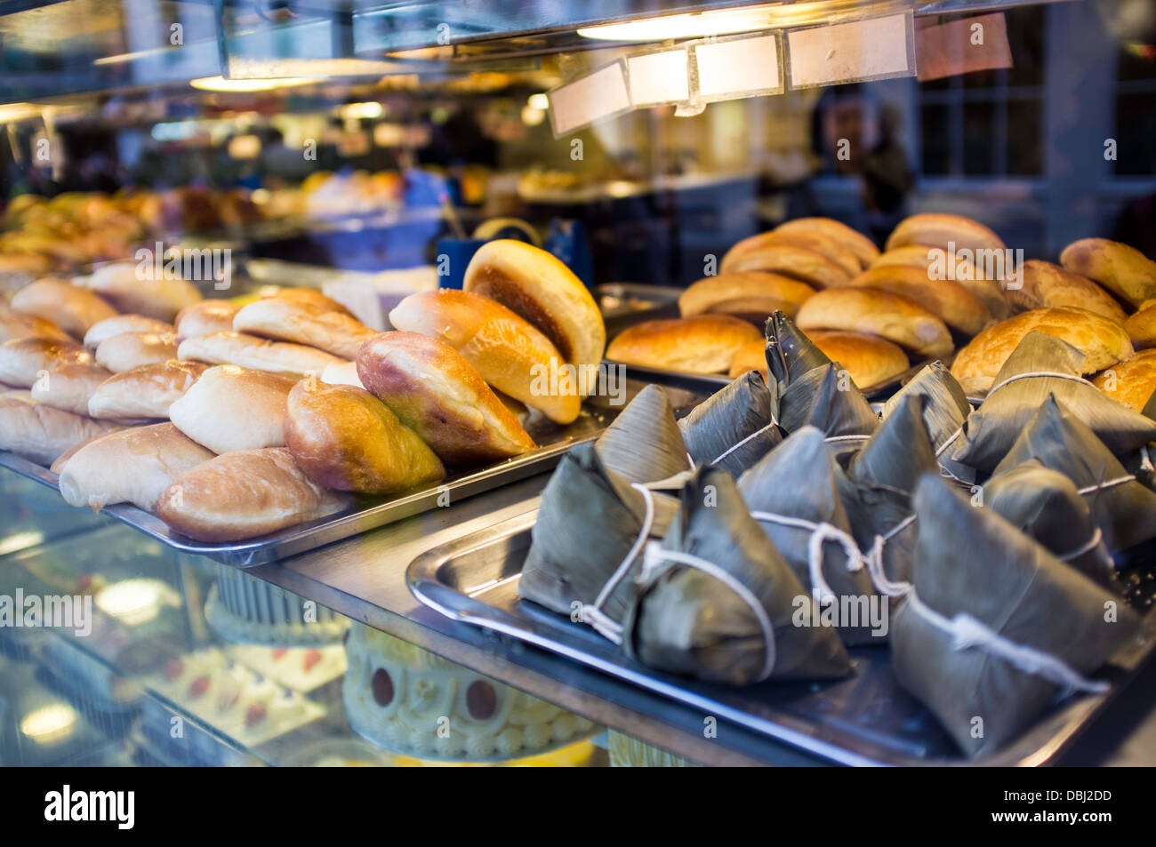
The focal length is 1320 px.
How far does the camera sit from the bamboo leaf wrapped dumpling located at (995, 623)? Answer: 457 millimeters from the camera.
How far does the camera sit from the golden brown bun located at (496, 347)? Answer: 792 millimeters from the camera.
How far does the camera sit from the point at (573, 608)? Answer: 555 millimeters from the camera.
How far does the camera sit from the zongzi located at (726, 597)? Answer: 477 millimeters from the camera.
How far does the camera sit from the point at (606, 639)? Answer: 537 millimeters from the camera.
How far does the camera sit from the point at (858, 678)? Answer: 514 millimeters from the camera.
